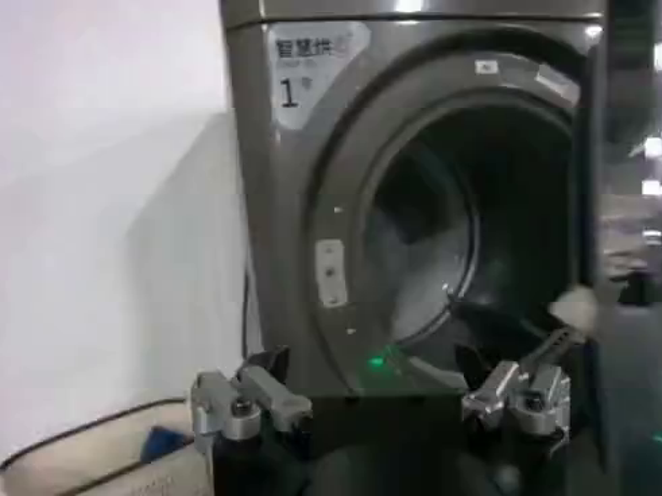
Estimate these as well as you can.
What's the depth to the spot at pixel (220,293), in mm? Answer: 1343 millimetres, roughly.
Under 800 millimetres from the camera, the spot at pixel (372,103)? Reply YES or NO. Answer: YES
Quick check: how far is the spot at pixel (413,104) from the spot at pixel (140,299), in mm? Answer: Looks like 1019 millimetres.
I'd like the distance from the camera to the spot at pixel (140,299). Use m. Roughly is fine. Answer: Roughly 1.30 metres from the viewpoint.
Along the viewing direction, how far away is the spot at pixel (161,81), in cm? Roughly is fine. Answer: It's roughly 132 centimetres from the lens.
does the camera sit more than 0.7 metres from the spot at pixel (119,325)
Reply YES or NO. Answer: YES
